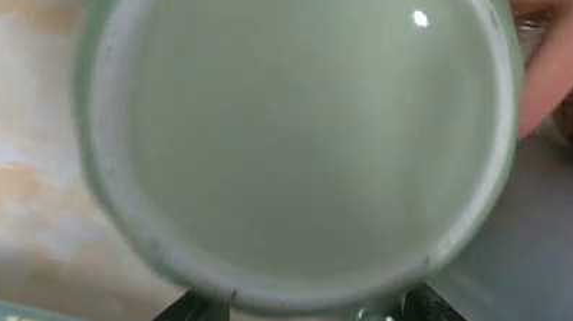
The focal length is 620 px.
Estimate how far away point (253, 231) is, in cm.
11.0
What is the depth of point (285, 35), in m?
0.100
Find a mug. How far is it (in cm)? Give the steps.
Pixel: (302, 63)
Edges: (75, 94), (517, 94)
Span in the image = 517 - 75 = 442 px
Real span ≈ 7.5 cm
Distance from the camera = focal length * real span / span in the image = 620 * 7.5 / 442 = 10.5 cm
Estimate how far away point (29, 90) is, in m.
0.178
